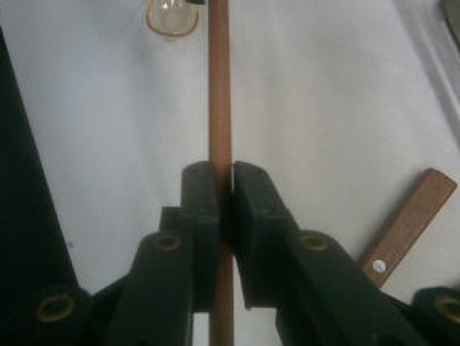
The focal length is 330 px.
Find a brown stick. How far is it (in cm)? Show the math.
Pixel: (414, 215)
Opposite edges: (393, 217), (419, 236)
Size in the image = sqrt((419 - 393)^2 + (236 - 217)^2) = 32 px
Actual size: about 1.5 cm
Distance from the camera = focal length * actual size / size in the image = 330 * 1.5 / 32 = 15.5 cm
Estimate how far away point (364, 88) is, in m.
0.19
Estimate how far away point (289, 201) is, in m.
0.17
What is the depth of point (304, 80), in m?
0.18
